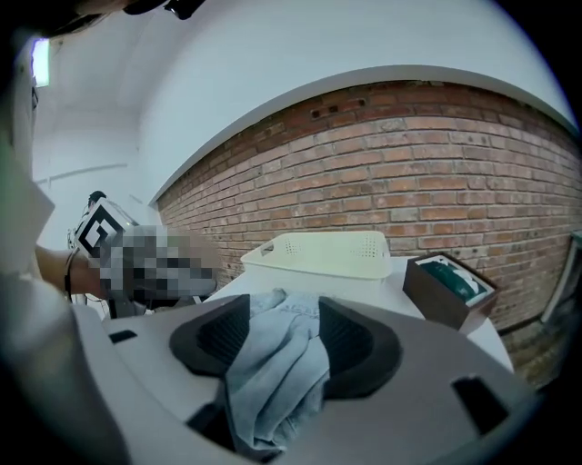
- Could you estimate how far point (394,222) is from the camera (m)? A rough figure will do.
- Roughly 0.45 m.
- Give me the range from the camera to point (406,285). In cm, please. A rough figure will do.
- Roughly 28 cm from the viewpoint.
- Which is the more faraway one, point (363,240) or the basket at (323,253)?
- The basket at (323,253) is farther.
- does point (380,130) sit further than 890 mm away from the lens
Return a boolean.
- false
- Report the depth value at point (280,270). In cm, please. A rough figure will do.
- It's about 31 cm away.
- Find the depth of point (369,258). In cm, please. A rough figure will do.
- 39 cm.
